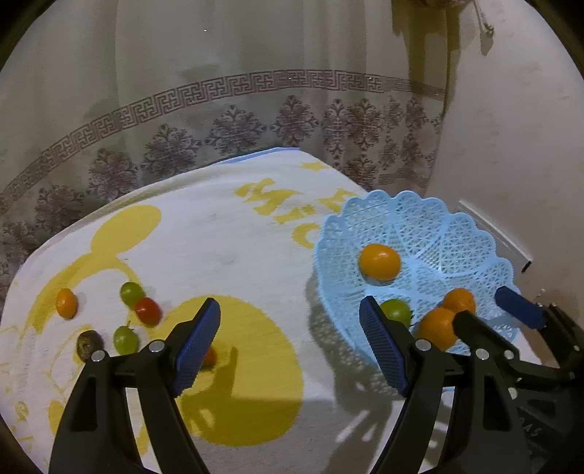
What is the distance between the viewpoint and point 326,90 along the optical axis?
42.0cm

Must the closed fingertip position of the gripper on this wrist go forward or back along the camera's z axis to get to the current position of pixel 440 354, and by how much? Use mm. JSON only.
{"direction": "back", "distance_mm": 69}

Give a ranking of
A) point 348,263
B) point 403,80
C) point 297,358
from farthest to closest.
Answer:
point 403,80
point 348,263
point 297,358

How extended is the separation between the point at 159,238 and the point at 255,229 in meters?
0.145

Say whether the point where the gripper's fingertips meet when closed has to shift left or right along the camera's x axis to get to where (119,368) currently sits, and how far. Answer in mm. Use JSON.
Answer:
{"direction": "left", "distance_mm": 65}

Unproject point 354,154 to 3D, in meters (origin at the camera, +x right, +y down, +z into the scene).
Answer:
(0.184, -0.243, 0.583)

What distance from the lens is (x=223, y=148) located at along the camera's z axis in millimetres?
491

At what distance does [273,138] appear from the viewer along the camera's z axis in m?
0.526

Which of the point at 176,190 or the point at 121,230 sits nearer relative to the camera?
the point at 121,230

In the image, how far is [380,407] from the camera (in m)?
0.130

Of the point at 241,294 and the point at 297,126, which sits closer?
the point at 241,294

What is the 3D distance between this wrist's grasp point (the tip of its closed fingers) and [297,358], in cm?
7.6

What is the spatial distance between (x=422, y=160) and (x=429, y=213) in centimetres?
74.2

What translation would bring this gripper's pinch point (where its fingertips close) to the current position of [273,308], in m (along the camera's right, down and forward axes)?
(-0.015, 0.030, 0.076)

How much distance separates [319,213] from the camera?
29.5 centimetres

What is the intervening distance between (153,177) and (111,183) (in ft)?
0.353

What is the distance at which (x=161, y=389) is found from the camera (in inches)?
1.94

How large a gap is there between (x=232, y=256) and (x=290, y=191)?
5.17 inches

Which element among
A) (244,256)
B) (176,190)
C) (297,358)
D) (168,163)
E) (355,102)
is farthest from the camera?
(355,102)

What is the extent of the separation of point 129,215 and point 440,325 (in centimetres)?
47.1

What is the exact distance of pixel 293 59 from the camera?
40.1 cm

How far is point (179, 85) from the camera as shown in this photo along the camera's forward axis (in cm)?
33.3

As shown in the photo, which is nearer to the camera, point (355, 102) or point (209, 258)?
point (209, 258)

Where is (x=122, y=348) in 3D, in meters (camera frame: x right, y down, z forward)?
(-0.161, 0.105, 0.153)

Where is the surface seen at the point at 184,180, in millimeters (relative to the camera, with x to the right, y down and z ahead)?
(-195, -112, 376)

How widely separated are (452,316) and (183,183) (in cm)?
44.0

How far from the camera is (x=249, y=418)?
134 millimetres
